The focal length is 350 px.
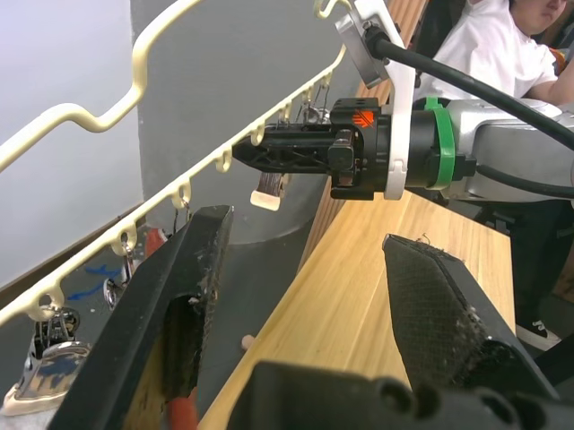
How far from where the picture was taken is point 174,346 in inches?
2.58

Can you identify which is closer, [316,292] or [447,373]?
[447,373]

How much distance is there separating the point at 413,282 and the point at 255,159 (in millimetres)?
164

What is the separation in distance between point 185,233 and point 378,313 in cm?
31.6

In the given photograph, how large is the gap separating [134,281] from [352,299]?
0.316 meters

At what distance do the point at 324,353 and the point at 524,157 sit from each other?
22.0cm

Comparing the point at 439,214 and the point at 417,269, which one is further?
the point at 439,214

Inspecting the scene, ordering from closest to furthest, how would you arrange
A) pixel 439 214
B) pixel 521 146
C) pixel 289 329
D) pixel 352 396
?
pixel 352 396
pixel 521 146
pixel 289 329
pixel 439 214

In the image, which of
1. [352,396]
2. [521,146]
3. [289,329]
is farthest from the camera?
[289,329]

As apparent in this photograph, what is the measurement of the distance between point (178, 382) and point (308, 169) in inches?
6.86

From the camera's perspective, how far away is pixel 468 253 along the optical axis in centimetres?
48.0

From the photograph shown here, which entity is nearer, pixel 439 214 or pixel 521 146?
pixel 521 146

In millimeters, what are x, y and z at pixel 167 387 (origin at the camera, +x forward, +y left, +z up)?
(66, 22, -33)

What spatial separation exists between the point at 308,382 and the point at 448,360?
0.032m

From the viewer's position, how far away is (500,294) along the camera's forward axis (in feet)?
1.411

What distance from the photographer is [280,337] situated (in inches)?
12.24

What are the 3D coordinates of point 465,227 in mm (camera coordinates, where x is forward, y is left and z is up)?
(526, -272, -21)

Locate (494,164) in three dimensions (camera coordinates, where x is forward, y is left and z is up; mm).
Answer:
(215, -130, 30)

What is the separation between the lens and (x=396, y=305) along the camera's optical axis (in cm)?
9.5

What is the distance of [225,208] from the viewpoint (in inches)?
3.57

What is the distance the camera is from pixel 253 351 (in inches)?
11.86

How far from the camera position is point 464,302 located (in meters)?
0.070

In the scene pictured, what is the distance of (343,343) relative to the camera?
0.324 metres
